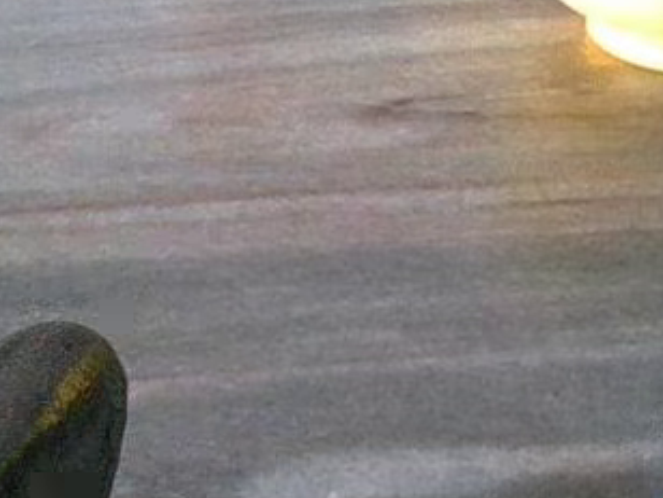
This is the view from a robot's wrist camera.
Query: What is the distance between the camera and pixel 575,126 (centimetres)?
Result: 21
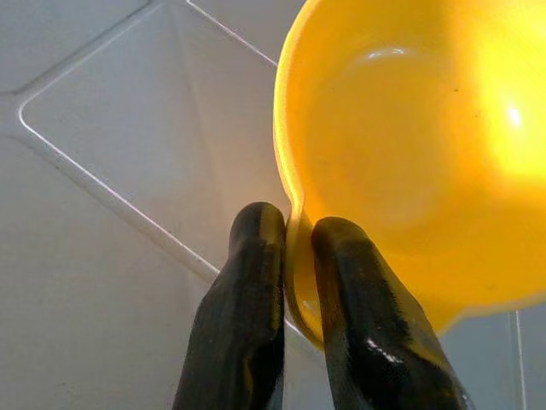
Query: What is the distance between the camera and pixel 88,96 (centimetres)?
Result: 12
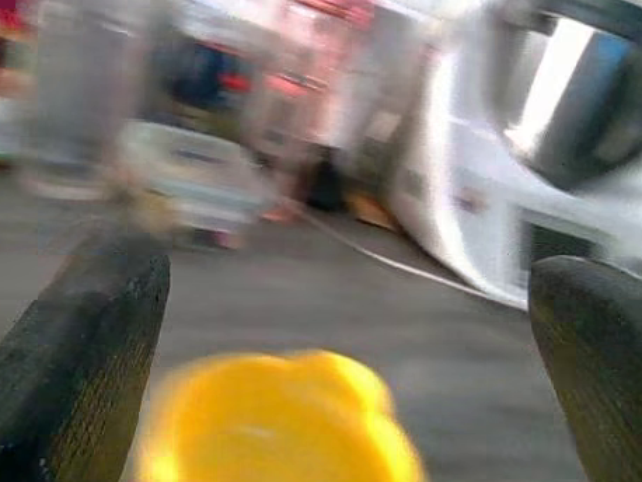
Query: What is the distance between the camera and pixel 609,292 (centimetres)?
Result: 8
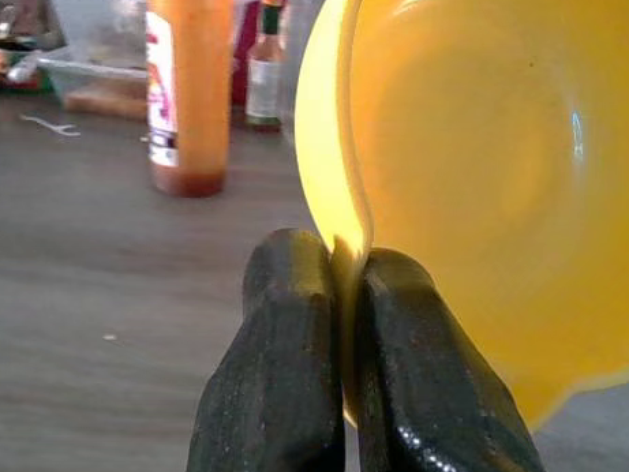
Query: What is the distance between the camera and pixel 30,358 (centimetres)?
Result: 22
